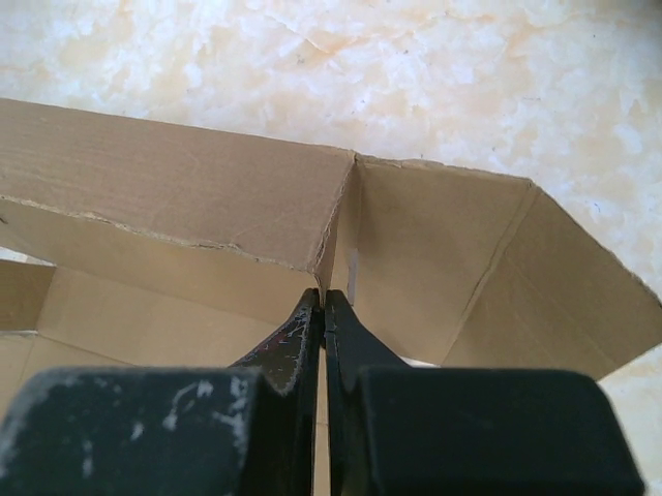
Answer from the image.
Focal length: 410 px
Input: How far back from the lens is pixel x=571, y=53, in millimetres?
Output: 307
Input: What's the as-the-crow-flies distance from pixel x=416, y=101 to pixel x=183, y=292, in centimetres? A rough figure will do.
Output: 24
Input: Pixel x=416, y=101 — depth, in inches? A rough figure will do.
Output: 13
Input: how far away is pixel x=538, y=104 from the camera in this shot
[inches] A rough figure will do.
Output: 12
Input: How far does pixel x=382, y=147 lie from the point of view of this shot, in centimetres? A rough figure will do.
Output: 32
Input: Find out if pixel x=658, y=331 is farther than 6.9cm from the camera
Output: Yes.
